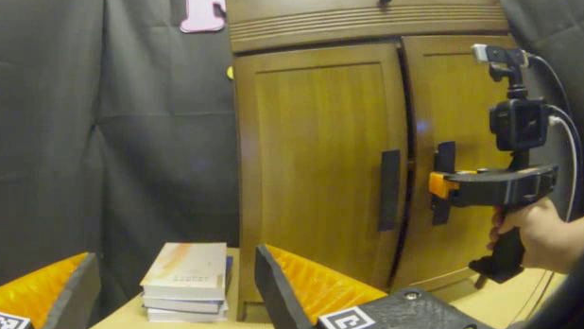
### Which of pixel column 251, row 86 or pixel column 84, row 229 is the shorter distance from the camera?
Looking at pixel column 251, row 86 and pixel column 84, row 229, the camera sits closer to pixel column 251, row 86.

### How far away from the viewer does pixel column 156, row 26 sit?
In camera coordinates, pixel column 156, row 26 has a depth of 104.5 centimetres.

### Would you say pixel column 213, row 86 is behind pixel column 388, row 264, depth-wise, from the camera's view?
yes

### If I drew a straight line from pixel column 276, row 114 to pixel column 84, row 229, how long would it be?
The Euclidean distance from pixel column 276, row 114 to pixel column 84, row 229 measures 87.7 centimetres.

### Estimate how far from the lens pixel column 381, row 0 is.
The range from the camera to pixel column 381, row 0 is 47.5 centimetres.

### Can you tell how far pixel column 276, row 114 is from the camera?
Pixel column 276, row 114 is at a depth of 50.6 centimetres.

